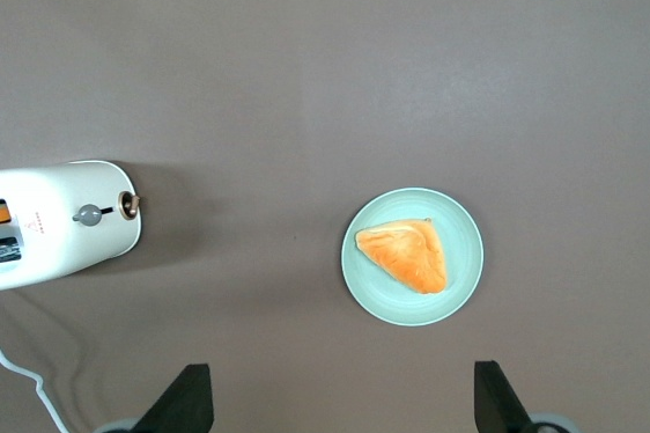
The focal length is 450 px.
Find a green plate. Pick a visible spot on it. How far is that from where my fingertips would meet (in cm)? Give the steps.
Where the fingertips would meet: at (347, 359), depth: about 15.5 cm
Green plate: at (388, 293), depth: about 64.3 cm
Ahead = object depth - fingertip depth = 64.3 - 15.5 = 48.8 cm
Right of the fingertips: about 2.8 cm
Down from the fingertips: about 7.3 cm
Total distance = sqrt(ahead^2 + right^2 + down^2) = sqrt(48.8^2 + 2.8^2 + 7.3^2) = 49.4 cm
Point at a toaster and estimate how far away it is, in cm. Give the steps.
Location: (64, 232)
Opposite edges: (61, 164), (73, 272)
Apparent size = sqrt((73 - 61)^2 + (272 - 164)^2) = 109 px
Actual size: about 12.7 cm
Depth = focal length * actual size / apparent size = 450 * 12.7 / 109 = 52.4 cm
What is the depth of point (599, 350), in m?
0.671
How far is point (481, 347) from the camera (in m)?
0.668
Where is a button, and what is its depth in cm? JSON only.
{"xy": [86, 214], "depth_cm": 48.9}
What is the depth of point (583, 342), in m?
0.669
